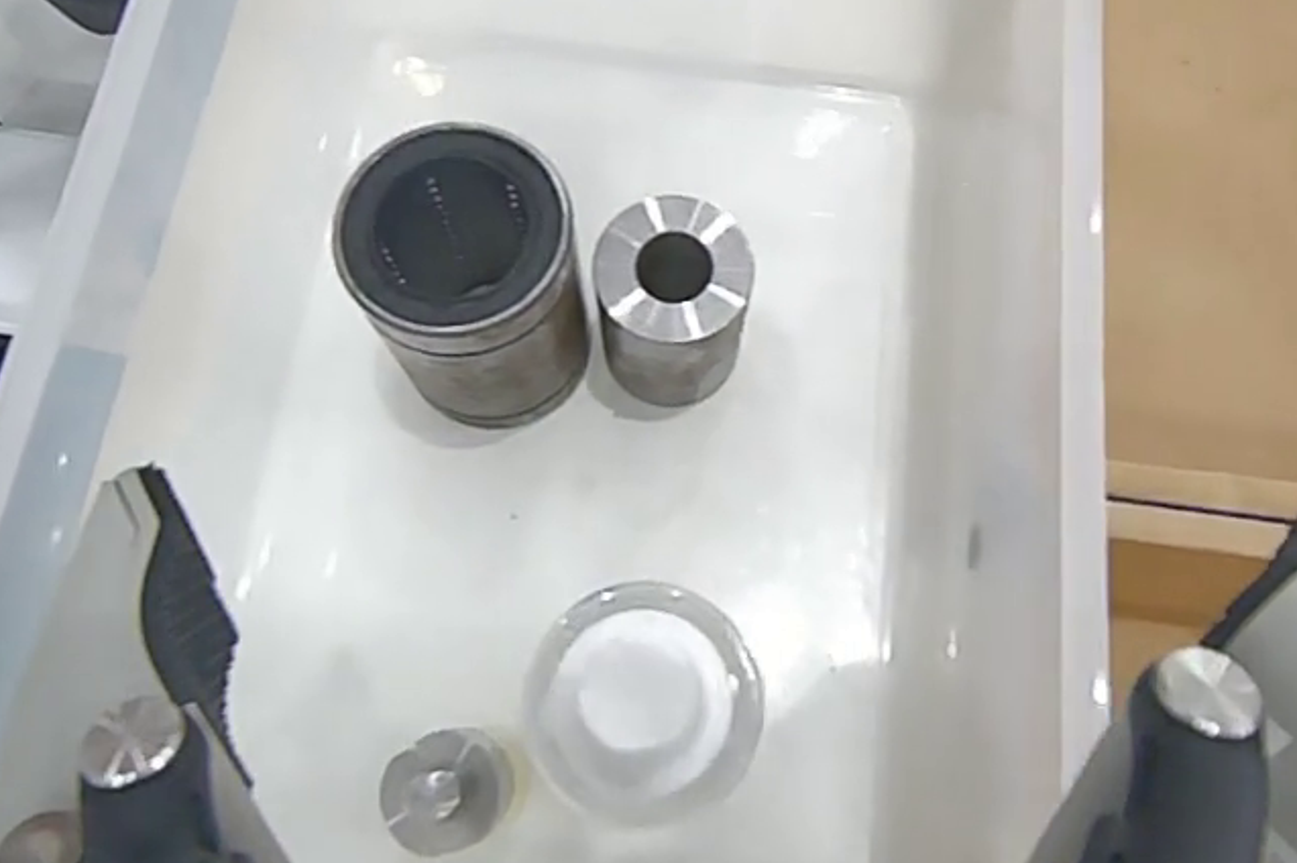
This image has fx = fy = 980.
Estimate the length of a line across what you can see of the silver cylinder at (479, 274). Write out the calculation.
Real size ≈ 4.8 cm
Opposite edges: (349, 292), (575, 262)
Size in pixels = √((575 − 349)² + (292 − 262)²) = 228 px
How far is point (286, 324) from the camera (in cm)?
27.4
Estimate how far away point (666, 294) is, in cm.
24.3
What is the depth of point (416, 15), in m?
0.29
